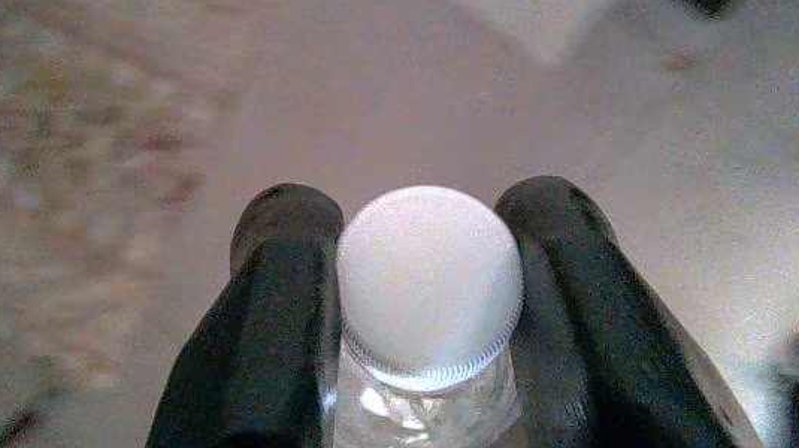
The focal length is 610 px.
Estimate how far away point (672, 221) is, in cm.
59.3
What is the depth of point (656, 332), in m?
0.064
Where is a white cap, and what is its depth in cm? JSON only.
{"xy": [427, 259], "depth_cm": 8.3}
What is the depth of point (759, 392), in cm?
56.4
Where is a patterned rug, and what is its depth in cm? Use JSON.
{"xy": [82, 32], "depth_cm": 74.6}
